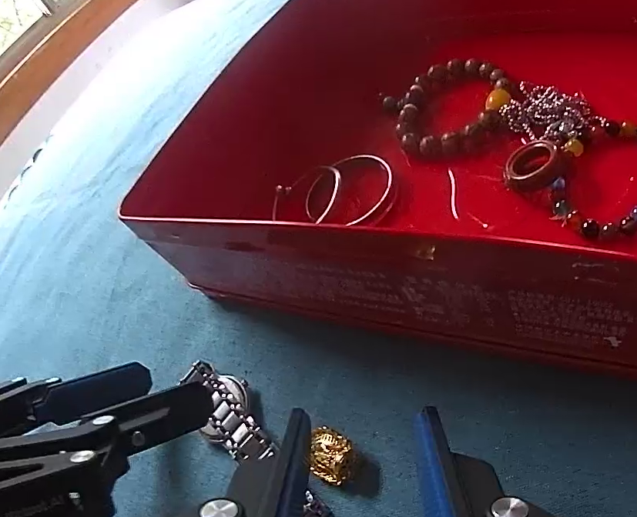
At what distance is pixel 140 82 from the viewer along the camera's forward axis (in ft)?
1.908

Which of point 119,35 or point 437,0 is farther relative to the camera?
point 119,35

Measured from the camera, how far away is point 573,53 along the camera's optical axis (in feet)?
0.762

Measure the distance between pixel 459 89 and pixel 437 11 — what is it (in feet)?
0.248

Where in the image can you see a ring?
(532,165)

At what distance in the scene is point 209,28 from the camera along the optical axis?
59.0 centimetres

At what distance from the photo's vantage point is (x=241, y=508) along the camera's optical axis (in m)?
0.076

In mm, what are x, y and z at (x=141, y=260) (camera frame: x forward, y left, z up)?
(304, 120, 0)

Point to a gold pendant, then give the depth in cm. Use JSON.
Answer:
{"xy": [333, 454], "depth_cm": 15.7}

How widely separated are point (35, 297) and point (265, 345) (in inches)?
11.06

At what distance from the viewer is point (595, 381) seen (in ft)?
0.443

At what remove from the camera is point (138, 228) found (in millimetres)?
206

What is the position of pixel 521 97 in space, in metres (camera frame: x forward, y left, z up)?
(0.223, -0.105, 0.087)

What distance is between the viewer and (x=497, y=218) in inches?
7.52

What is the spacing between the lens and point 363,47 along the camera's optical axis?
1.069ft

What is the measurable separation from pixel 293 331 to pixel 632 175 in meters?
0.167

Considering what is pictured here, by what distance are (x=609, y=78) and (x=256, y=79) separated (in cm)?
20.5

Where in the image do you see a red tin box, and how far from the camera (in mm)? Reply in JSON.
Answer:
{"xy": [439, 300], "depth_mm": 141}

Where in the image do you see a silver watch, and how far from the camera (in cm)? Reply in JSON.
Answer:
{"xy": [228, 406], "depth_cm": 19.3}

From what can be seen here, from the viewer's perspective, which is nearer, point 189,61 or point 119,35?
point 189,61

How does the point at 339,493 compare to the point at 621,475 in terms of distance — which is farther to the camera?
the point at 339,493
